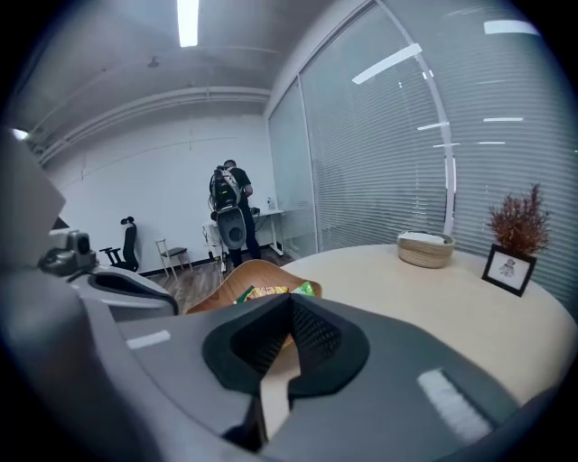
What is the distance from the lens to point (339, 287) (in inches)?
13.62

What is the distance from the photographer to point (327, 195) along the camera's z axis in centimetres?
117.1

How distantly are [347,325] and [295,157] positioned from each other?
5.493ft

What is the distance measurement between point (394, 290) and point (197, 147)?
2.770 metres

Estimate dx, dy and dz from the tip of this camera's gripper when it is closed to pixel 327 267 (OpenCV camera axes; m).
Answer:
(0.131, 0.088, 0.352)

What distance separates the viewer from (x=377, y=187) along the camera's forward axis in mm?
745

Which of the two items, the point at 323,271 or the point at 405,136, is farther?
the point at 405,136

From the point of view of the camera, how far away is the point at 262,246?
2422 mm

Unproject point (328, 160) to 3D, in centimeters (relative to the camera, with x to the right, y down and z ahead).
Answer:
(30.8, -57.0, 106.7)

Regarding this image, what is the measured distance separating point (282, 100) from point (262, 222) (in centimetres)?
189.1

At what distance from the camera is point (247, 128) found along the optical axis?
78.50 inches

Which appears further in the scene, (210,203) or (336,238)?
(210,203)

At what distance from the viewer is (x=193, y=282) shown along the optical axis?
1550mm

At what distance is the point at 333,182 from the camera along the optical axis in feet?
3.524

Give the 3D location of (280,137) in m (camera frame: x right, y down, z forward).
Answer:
(-0.163, -1.279, 1.735)

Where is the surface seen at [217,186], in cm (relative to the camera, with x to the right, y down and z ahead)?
(-80.9, -44.6, 134.1)

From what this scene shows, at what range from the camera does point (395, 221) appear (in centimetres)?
67.9

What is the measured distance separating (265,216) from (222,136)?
1.557 metres

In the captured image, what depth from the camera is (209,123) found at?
5.814 feet

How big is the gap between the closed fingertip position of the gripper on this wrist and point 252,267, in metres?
0.261

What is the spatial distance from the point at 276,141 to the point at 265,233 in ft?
4.954

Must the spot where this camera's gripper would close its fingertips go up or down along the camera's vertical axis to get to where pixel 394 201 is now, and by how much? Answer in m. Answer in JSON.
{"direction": "up", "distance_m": 0.199}

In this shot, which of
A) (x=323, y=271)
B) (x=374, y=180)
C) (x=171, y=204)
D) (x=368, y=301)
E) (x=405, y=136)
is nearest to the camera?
(x=368, y=301)

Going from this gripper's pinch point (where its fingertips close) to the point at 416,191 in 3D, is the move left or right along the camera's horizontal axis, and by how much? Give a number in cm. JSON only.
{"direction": "right", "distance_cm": 63.9}

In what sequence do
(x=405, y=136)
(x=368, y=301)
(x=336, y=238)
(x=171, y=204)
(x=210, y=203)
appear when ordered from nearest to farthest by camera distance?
(x=368, y=301), (x=405, y=136), (x=336, y=238), (x=210, y=203), (x=171, y=204)

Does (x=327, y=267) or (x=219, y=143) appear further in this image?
(x=219, y=143)

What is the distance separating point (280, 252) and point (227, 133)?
221.4 cm
